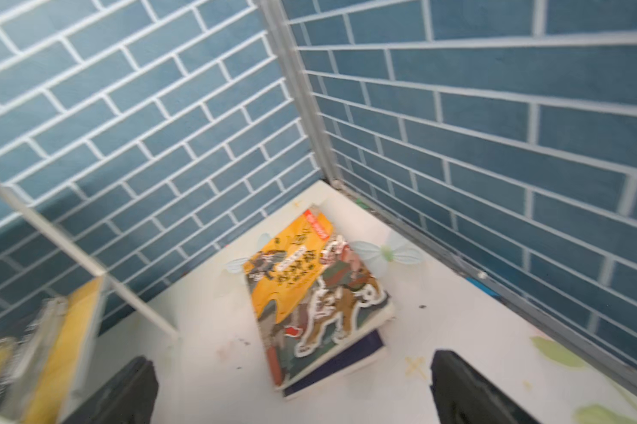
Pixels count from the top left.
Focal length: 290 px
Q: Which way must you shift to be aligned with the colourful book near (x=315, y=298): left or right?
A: right
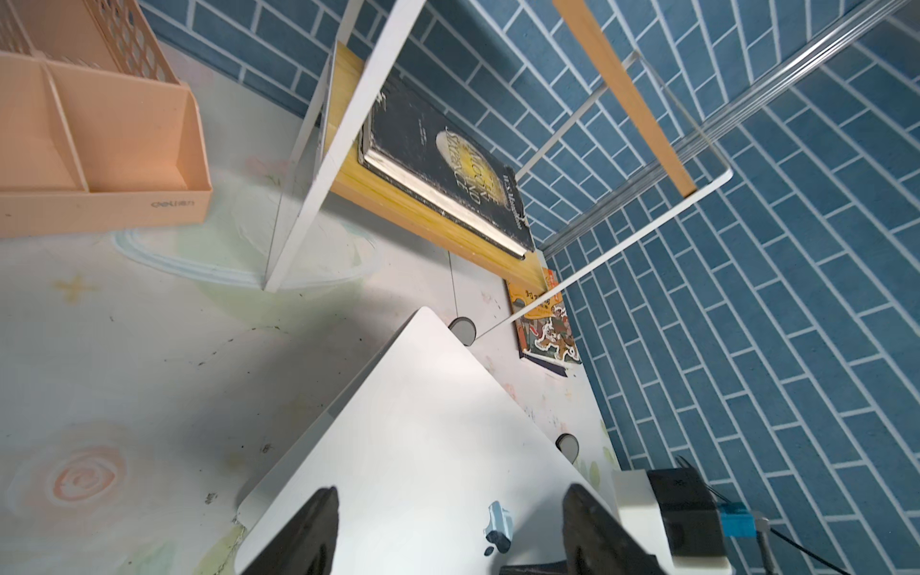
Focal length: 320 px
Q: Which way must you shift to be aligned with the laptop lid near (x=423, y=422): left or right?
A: left
